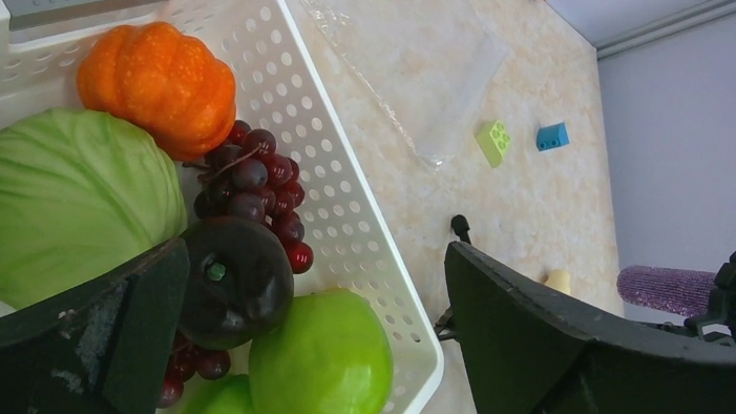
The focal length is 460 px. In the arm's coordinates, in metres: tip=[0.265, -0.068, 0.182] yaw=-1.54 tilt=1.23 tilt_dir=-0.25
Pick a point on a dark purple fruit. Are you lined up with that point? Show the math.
Dark purple fruit: pixel (233, 278)
Spot straight below the gripper: (222, 268)
Gap right in the image ≈ 0.005 m
Gap up in the image ≈ -0.005 m
Image right, in the arm's axes = (cos(yaw), sin(yaw)) = (cos(-1.54), sin(-1.54)) = (0.031, -1.000)
Image up, in the arm's axes = (-sin(yaw), cos(yaw)) = (1.000, 0.031)
Move = gap right * image right + gap up * image up = 0.005 * (0.031, -1.000) + (-0.005) * (1.000, 0.031) = (-0.005, -0.005) m
Target = tip + move = (0.265, -0.068) + (-0.005, -0.005) = (0.260, -0.073) m
Distance to move = sqrt((-0.005)^2 + (-0.005)^2) = 0.007 m
Lined up (within 0.02 m)? 0.007 < 0.02, so yes
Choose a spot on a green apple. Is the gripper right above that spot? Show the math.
Green apple: pixel (322, 363)
Spot straight below the gripper: (222, 268)
Gap right in the image ≈ 0.053 m
Gap up in the image ≈ -0.042 m
Image right, in the arm's axes = (cos(yaw), sin(yaw)) = (cos(-1.54), sin(-1.54)) = (0.031, -1.000)
Image up, in the arm's axes = (-sin(yaw), cos(yaw)) = (1.000, 0.031)
Move = gap right * image right + gap up * image up = 0.053 * (0.031, -1.000) + (-0.042) * (1.000, 0.031) = (-0.040, -0.054) m
Target = tip + move = (0.265, -0.068) + (-0.040, -0.054) = (0.225, -0.122) m
Distance to move = sqrt((-0.040)^2 + (-0.054)^2) = 0.067 m
Lined up (within 0.02 m)? 0.067 >= 0.02, so no
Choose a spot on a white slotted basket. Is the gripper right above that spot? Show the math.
White slotted basket: pixel (301, 79)
Spot straight below the gripper: (222, 268)
Gap right in the image ≈ 0.058 m
Gap up in the image ≈ 0.121 m
Image right, in the arm's axes = (cos(yaw), sin(yaw)) = (cos(-1.54), sin(-1.54)) = (0.031, -1.000)
Image up, in the arm's axes = (-sin(yaw), cos(yaw)) = (1.000, 0.031)
Move = gap right * image right + gap up * image up = 0.058 * (0.031, -1.000) + 0.121 * (1.000, 0.031) = (0.123, -0.054) m
Target = tip + move = (0.265, -0.068) + (0.123, -0.054) = (0.388, -0.122) m
Distance to move = sqrt(0.123^2 + (-0.054)^2) = 0.134 m
Lined up (within 0.02 m)? 0.134 >= 0.02, so no
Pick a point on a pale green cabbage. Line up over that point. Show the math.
Pale green cabbage: pixel (60, 205)
Spot straight below the gripper: (222, 268)
Gap right in the image ≈ -0.064 m
Gap up in the image ≈ 0.021 m
Image right, in the arm's axes = (cos(yaw), sin(yaw)) = (cos(-1.54), sin(-1.54)) = (0.031, -1.000)
Image up, in the arm's axes = (-sin(yaw), cos(yaw)) = (1.000, 0.031)
Move = gap right * image right + gap up * image up = -0.064 * (0.031, -1.000) + 0.021 * (1.000, 0.031) = (0.019, 0.065) m
Target = tip + move = (0.265, -0.068) + (0.019, 0.065) = (0.284, -0.003) m
Distance to move = sqrt(0.019^2 + 0.065^2) = 0.068 m
Lined up to begin with (within 0.02 m)? 0.068 >= 0.02, so no
